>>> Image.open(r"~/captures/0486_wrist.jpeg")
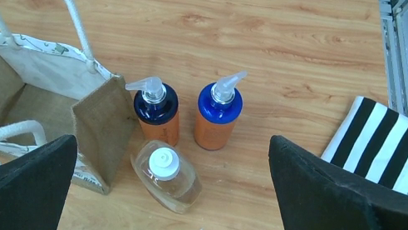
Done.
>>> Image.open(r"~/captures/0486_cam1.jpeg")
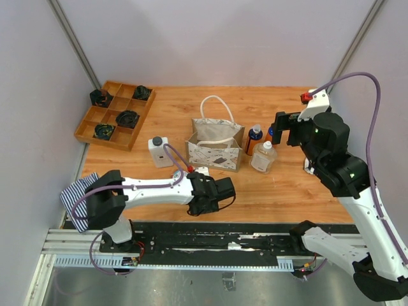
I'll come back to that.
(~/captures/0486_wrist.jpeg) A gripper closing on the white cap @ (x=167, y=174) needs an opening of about 31 millimetres.
